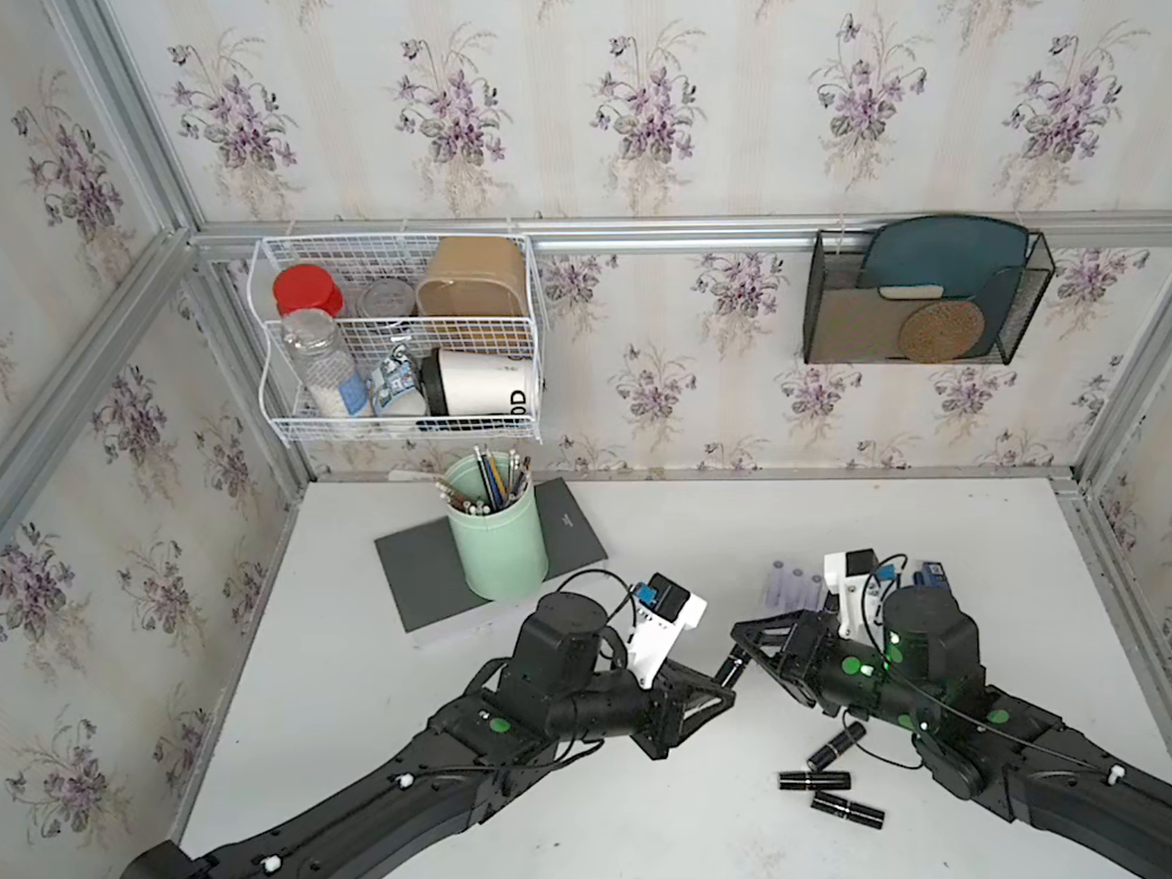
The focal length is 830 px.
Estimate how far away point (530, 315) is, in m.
0.924
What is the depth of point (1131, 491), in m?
1.185
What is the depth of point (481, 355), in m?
0.977
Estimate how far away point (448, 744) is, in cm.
58.3
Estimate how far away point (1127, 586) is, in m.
1.162
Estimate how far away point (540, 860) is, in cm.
88.4
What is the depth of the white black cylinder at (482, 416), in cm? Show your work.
Opposite edges: (429, 417), (535, 414)
Actual size ≈ 11.9 cm
Size in the image = √((535 - 429)² + (417 - 414)²) = 106 px
Distance = focal length · actual size / size in the image = 830 · 11.9 / 106 = 93.2 cm
